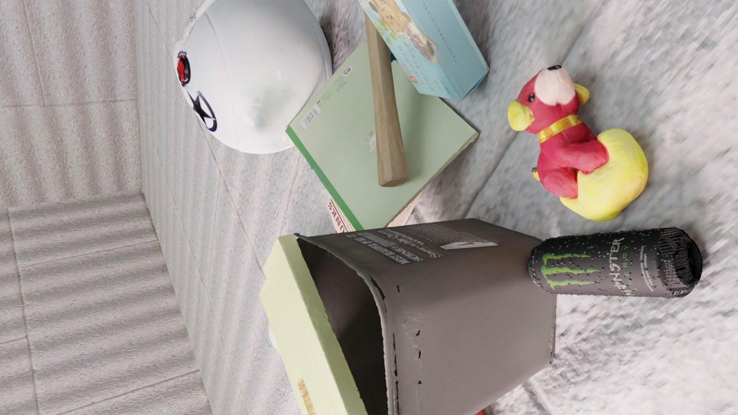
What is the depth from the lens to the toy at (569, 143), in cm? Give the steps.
Edge pixels: (521, 90), (630, 203)
Physical span across the view ≈ 13.6 cm
Span in the image = √((630 − 521)² + (203 − 90)²) = 157 px
Focal length ≈ 530 px
Depth = focal length × physical span / span in the image = 530 × 13.6 / 157 = 45.9 cm
